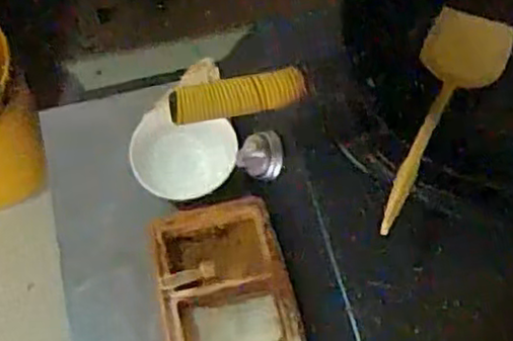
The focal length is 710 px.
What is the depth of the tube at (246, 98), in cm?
61.8
